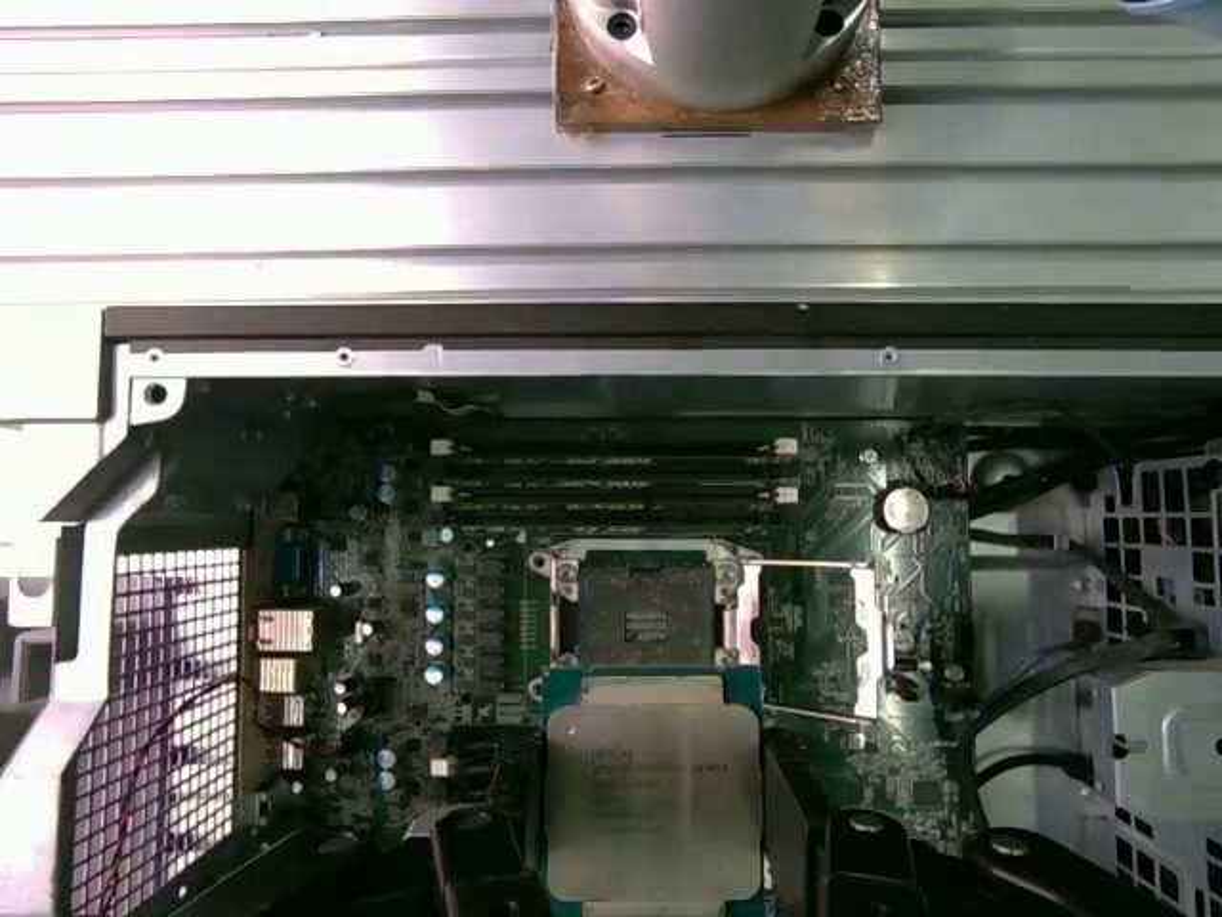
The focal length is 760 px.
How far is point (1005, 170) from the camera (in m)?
0.36
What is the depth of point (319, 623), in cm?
32.0
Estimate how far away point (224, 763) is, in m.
0.29
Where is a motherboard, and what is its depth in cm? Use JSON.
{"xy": [464, 553], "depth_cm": 33.7}
